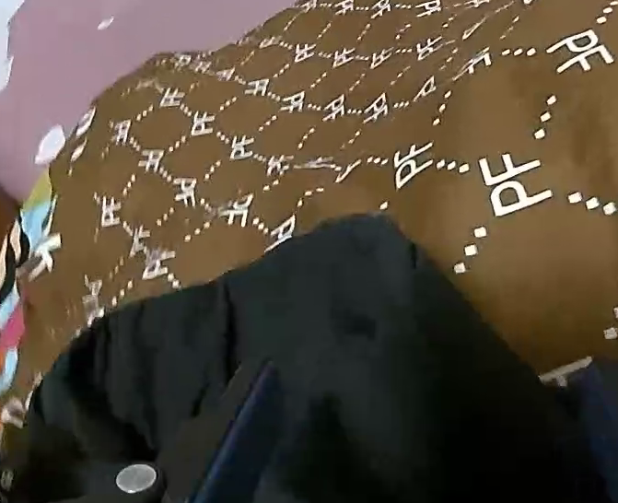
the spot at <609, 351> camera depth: 18 centimeters
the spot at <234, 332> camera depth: 23 centimeters
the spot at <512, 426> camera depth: 14 centimeters
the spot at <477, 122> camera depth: 26 centimeters
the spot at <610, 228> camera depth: 19 centimeters
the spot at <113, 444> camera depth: 21 centimeters
